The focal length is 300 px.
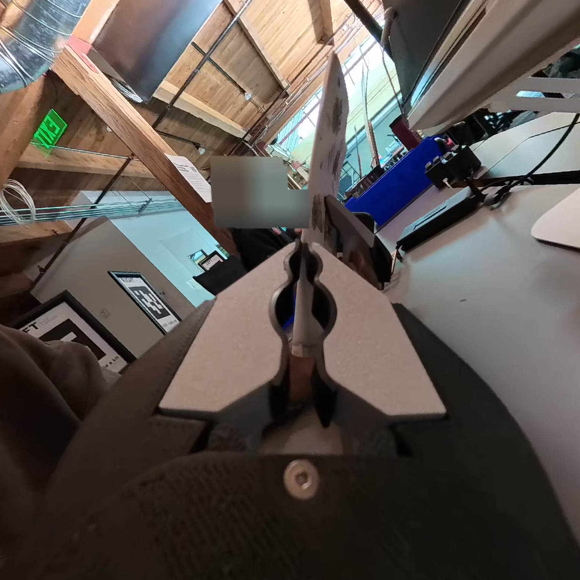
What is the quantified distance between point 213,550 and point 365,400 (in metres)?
0.037

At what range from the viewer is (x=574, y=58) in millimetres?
1958

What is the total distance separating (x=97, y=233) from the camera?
14.563ft

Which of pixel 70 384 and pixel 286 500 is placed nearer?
pixel 286 500

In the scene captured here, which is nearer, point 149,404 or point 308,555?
point 308,555

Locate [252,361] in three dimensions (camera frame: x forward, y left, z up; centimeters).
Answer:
(7.7, 0.9, -1.7)

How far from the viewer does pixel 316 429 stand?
0.276 m

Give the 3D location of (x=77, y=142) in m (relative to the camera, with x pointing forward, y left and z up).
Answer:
(3.551, 2.467, 1.736)

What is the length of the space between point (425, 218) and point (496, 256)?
0.714 ft

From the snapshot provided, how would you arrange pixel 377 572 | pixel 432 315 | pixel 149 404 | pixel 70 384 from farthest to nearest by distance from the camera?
pixel 70 384 → pixel 432 315 → pixel 149 404 → pixel 377 572

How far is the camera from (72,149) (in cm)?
359.8

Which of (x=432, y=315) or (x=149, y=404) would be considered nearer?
(x=149, y=404)

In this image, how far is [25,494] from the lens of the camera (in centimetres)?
32.5

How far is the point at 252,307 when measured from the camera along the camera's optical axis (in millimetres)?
94

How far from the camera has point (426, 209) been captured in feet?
1.989

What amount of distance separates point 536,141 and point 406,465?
57.0cm

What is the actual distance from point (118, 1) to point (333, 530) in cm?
304.4

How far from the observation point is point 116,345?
3.210ft

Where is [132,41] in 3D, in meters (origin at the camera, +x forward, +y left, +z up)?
(2.083, 1.108, 1.759)

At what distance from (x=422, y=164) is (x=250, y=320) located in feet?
2.834

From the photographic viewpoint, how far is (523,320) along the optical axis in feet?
0.608

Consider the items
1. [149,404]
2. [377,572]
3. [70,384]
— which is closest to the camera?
[377,572]

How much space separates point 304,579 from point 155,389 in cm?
4.6
